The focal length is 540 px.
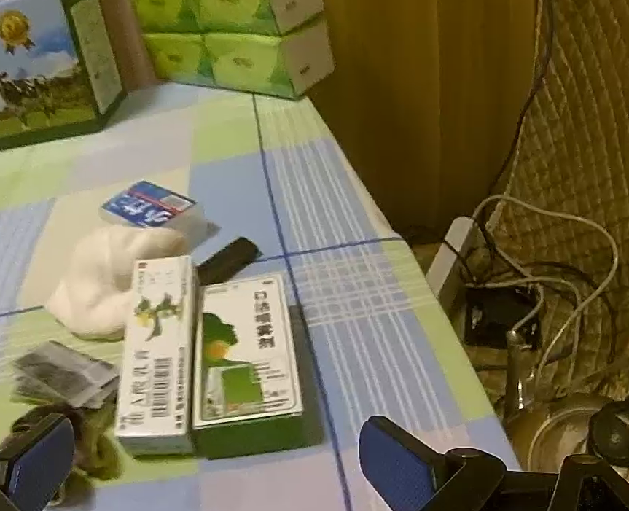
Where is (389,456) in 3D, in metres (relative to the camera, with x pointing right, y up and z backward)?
(0.018, -0.044, -0.115)

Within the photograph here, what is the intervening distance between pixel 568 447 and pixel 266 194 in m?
0.353

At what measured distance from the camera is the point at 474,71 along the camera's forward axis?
875 millimetres

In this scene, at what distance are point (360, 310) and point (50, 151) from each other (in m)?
0.473

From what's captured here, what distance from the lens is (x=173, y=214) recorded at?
16.55 inches

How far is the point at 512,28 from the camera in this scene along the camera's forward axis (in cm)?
84.7

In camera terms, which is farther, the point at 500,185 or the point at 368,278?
the point at 500,185

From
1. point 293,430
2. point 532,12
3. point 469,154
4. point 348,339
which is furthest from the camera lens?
point 469,154

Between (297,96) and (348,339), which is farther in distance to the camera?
(297,96)

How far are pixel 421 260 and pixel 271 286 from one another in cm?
56.6

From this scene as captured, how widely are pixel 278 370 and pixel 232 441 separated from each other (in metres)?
0.045

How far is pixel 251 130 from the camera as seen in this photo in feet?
1.960

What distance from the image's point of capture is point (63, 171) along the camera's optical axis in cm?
57.3

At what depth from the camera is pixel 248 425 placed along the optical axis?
266 mm

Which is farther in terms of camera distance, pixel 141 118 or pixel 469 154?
pixel 469 154

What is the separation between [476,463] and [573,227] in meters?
0.782

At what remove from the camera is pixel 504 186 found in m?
0.997

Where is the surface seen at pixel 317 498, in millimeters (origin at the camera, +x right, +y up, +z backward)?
(5, -122, -258)

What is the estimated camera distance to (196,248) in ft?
1.431

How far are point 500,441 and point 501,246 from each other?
670 mm

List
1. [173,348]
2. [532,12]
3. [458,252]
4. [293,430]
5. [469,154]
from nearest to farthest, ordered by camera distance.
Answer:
[293,430]
[173,348]
[458,252]
[532,12]
[469,154]

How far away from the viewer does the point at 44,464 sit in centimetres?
9.7

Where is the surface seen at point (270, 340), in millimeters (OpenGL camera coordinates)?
(-25, -48, -309)
